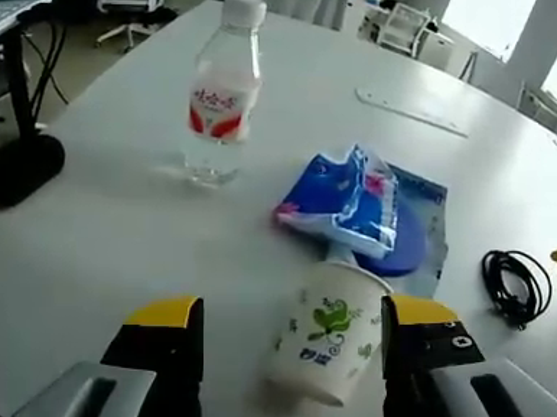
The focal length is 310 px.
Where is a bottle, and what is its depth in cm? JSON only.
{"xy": [228, 78], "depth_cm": 21.5}
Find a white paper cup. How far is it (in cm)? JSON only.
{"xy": [331, 338], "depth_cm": 14.9}
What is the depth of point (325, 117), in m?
0.467
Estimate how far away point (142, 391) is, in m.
0.050
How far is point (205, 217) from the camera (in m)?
0.259
